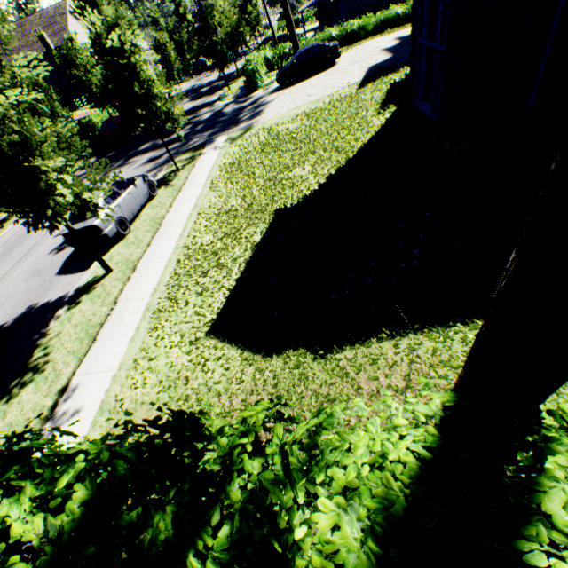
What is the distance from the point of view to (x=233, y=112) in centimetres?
2148

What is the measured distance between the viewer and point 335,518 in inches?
60.7

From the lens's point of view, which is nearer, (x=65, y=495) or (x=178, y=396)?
(x=65, y=495)

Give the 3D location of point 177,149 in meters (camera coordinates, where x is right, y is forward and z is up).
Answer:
(-6.84, 18.33, 8.68)

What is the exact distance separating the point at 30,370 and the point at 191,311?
14.1 feet

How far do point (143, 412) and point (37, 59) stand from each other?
198ft

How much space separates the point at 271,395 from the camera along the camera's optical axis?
192 inches

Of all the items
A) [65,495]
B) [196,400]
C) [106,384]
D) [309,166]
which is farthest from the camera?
[309,166]

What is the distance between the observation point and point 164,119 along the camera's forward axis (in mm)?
13148

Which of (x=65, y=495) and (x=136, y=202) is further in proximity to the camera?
(x=136, y=202)

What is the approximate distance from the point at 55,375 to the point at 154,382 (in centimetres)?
284

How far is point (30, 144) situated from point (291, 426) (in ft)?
26.3

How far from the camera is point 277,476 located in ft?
5.70

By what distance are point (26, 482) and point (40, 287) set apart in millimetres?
10964

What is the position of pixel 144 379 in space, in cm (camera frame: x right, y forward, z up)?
(-301, 612, -205)

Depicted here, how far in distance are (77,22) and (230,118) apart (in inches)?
1756

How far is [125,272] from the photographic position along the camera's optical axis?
928 cm

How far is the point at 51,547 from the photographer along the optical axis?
5.50 ft

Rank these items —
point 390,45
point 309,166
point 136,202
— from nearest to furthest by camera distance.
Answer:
point 309,166, point 136,202, point 390,45

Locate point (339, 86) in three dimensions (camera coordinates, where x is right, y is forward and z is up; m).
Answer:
(3.18, 16.27, 11.31)

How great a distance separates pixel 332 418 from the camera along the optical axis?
1.99 m

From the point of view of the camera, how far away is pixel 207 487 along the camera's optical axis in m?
1.69

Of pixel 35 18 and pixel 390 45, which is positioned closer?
pixel 390 45
